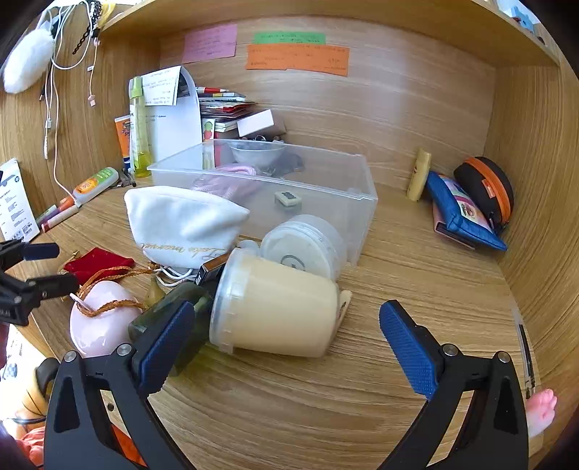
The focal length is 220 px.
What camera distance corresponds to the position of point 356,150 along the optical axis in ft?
1.35

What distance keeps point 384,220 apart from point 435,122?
0.25 m

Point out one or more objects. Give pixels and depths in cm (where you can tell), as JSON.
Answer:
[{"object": "dark green bottle", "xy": [170, 304]}, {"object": "blue pouch", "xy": [463, 213], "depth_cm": 23.7}, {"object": "round white tub", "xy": [302, 246], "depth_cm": 15.8}, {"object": "clear plastic bin", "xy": [326, 188]}, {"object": "black-orange case", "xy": [485, 188]}, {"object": "cream jar", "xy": [279, 307], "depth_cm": 11.6}]

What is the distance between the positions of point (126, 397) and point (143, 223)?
0.15 meters

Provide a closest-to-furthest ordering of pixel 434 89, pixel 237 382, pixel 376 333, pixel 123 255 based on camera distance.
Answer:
1. pixel 237 382
2. pixel 376 333
3. pixel 123 255
4. pixel 434 89

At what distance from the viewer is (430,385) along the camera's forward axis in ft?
0.17

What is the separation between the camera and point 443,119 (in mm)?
311

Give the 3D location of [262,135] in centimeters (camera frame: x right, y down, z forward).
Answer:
(-4.4, -19.9, 39.1)

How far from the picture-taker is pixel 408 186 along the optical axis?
0.41 metres

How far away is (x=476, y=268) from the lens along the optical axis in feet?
0.76

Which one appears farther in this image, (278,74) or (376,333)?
(278,74)

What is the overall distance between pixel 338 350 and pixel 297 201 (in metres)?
0.13

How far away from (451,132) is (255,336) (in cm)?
48.2

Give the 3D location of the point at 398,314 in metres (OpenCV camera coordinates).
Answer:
(0.051, 0.034, 0.089)

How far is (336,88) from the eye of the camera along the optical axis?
0.35 meters

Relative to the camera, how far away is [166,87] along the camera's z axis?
266 millimetres

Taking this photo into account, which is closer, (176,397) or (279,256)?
(176,397)

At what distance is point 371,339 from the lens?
0.508ft
